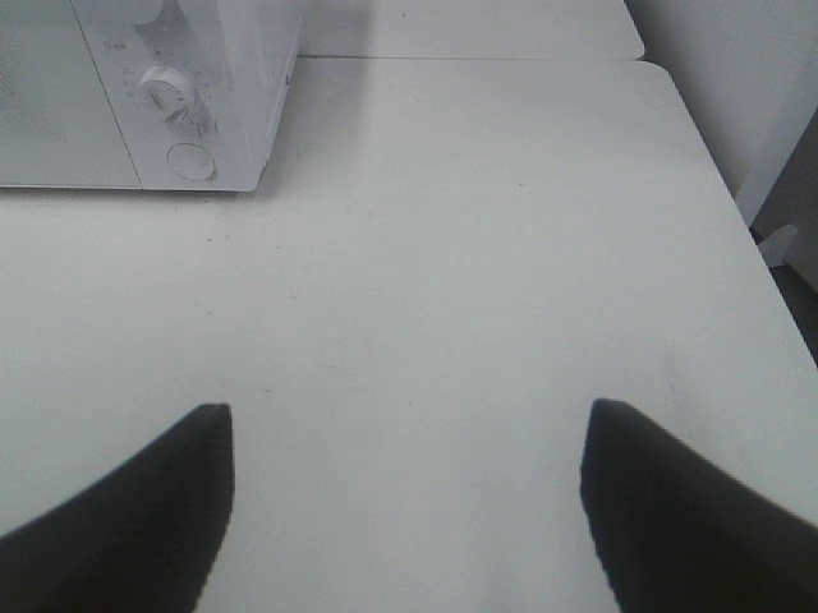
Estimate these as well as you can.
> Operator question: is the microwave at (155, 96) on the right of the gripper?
No.
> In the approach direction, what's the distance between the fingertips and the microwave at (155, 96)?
0.359 metres.
